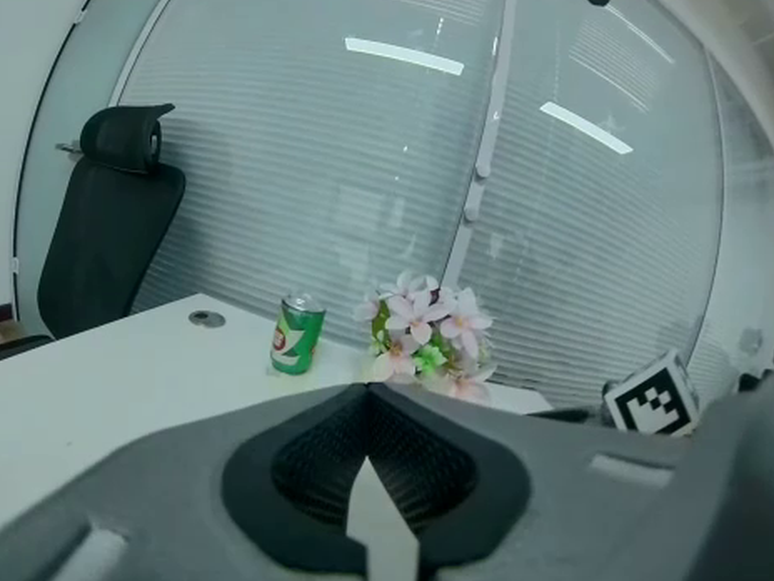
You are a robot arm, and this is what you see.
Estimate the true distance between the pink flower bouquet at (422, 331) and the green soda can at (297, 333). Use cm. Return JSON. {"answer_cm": 17.3}
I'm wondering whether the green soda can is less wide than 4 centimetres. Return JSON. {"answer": false}
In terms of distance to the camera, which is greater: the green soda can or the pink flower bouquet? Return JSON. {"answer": "green soda can"}
